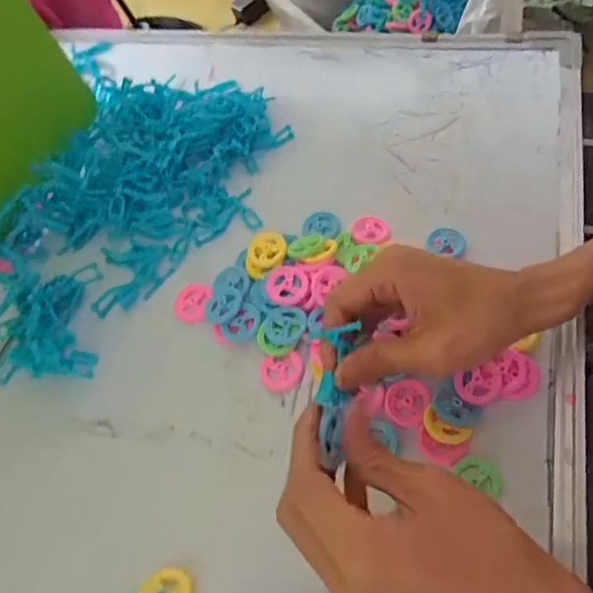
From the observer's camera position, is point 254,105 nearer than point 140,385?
No

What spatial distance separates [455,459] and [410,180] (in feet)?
0.731

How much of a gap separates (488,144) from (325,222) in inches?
6.13

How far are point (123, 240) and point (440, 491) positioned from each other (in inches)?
13.03

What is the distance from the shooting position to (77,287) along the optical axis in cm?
45.9

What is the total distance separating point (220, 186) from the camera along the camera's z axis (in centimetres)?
48.3

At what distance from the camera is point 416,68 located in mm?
505

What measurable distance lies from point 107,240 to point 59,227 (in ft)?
0.136

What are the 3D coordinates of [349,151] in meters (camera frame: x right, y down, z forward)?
(0.046, -0.128, 0.473)

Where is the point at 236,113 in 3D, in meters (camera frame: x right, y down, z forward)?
(-0.054, -0.164, 0.489)

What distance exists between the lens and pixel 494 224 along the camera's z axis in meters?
0.409

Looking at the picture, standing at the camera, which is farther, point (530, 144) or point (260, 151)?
point (260, 151)

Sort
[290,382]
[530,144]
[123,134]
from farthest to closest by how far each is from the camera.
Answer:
[123,134] > [530,144] > [290,382]

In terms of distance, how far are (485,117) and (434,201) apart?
10.6 centimetres

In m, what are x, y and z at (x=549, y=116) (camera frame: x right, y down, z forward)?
(0.211, -0.151, 0.426)

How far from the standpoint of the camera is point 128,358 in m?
0.434

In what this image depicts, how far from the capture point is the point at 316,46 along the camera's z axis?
0.544 meters

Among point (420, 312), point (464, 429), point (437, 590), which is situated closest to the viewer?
point (437, 590)

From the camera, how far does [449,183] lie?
431 millimetres

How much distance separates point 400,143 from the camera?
18.29 inches

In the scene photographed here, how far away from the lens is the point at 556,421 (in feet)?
1.104

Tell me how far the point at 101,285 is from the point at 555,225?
35.7cm

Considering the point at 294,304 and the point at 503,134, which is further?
the point at 503,134
